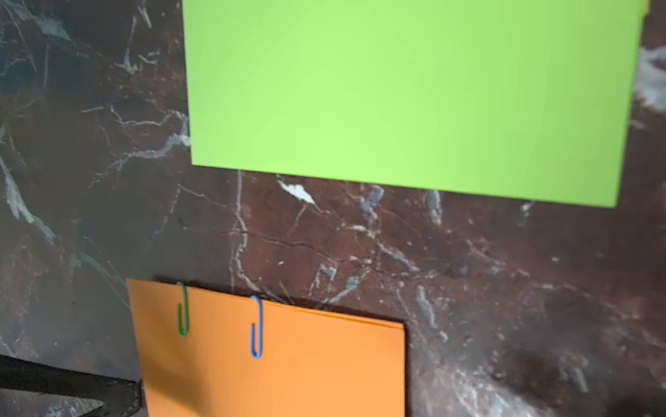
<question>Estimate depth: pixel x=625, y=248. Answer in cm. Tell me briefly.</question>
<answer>From the lens, pixel x=625, y=248 is about 9.0 centimetres away.</answer>
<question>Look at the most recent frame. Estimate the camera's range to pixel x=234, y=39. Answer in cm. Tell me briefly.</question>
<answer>The camera is separated from pixel x=234, y=39 by 17.2 centimetres.</answer>
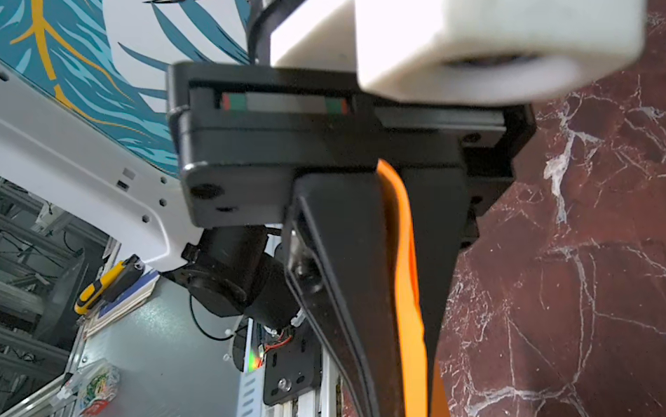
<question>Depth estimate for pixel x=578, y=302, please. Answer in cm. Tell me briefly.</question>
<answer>The camera sees pixel x=578, y=302 at a depth of 31.2 centimetres.</answer>
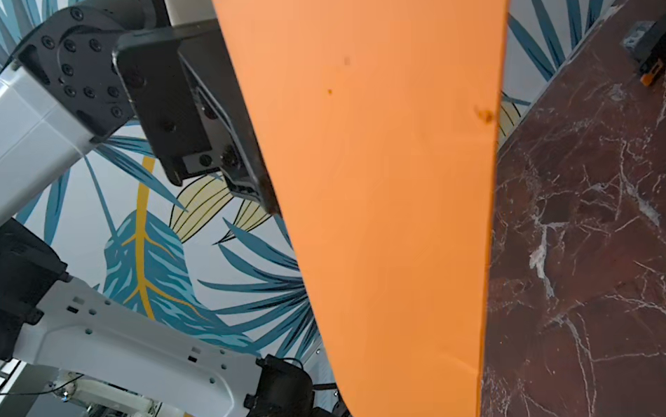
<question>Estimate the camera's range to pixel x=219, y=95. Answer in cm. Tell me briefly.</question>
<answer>Pixel x=219, y=95 sits 19.3 centimetres from the camera.</answer>
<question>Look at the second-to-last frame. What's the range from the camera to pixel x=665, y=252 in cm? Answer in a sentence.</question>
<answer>From where the picture was taken, pixel x=665, y=252 is about 28.6 centimetres away.</answer>
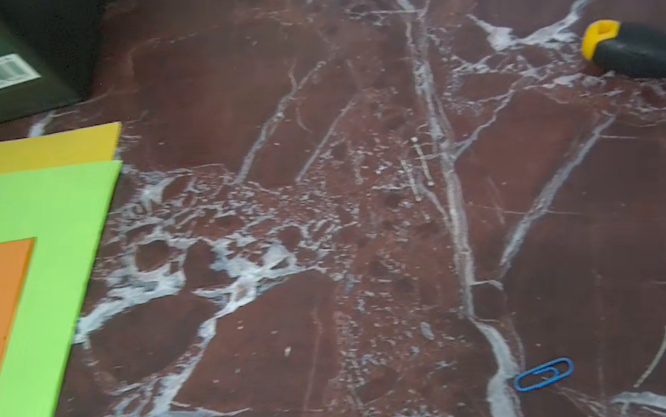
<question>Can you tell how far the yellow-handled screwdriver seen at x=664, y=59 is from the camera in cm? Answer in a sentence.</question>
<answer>From the lens, the yellow-handled screwdriver seen at x=664, y=59 is about 25.8 centimetres away.</answer>
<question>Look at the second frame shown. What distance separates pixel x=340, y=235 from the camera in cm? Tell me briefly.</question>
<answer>Pixel x=340, y=235 is at a depth of 11.8 centimetres.</answer>
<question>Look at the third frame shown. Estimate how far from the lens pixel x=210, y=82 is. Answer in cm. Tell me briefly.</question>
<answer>The camera sees pixel x=210, y=82 at a depth of 19.7 centimetres.</answer>
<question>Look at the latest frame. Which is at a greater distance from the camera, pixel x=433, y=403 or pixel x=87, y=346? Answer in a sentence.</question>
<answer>As for pixel x=433, y=403 and pixel x=87, y=346, the farther away is pixel x=87, y=346.</answer>
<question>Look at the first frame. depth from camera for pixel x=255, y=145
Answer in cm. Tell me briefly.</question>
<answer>The camera is separated from pixel x=255, y=145 by 16.9 centimetres.</answer>
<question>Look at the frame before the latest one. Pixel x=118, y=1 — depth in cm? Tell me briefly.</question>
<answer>The picture puts pixel x=118, y=1 at a depth of 31.7 centimetres.</answer>
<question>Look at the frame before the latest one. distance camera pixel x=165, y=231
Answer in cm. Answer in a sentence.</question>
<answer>Relative to the camera, pixel x=165, y=231 sits at a depth of 78.1 centimetres.</answer>
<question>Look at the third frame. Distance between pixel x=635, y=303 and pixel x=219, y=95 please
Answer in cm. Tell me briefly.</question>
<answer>The distance from pixel x=635, y=303 to pixel x=219, y=95 is 30.0 centimetres.</answer>
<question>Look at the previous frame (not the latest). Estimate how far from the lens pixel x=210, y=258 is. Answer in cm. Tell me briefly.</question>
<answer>The camera is separated from pixel x=210, y=258 by 79.9 centimetres.</answer>
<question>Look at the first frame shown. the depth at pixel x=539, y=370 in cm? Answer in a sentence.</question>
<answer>Relative to the camera, pixel x=539, y=370 sits at a depth of 10.3 centimetres.</answer>
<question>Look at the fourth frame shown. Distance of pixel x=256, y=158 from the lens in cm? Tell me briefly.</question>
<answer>The camera's distance to pixel x=256, y=158 comes out to 33.4 centimetres.</answer>
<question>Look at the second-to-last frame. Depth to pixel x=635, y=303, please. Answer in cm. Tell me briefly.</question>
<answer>The z-distance from the camera to pixel x=635, y=303 is 30.6 centimetres.</answer>
